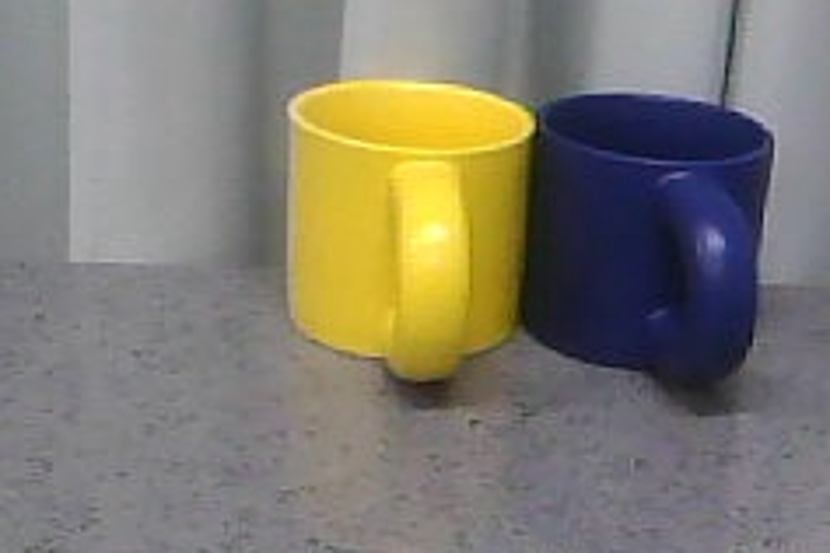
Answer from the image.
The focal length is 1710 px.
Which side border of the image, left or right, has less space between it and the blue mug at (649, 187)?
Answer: right
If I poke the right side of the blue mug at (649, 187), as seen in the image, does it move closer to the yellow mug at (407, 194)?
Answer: yes
